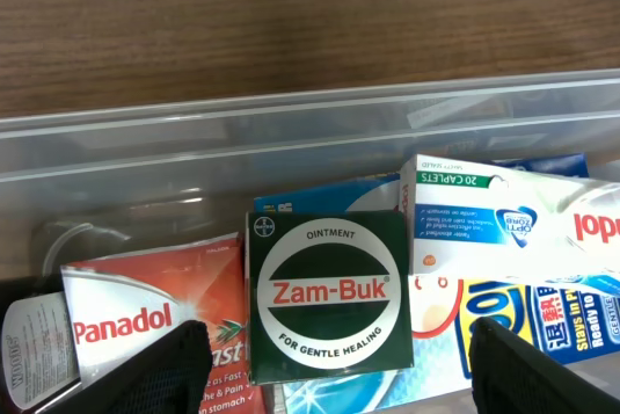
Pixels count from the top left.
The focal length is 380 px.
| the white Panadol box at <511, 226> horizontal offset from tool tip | 0.075 m right |
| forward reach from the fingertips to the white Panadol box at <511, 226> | 0.065 m |
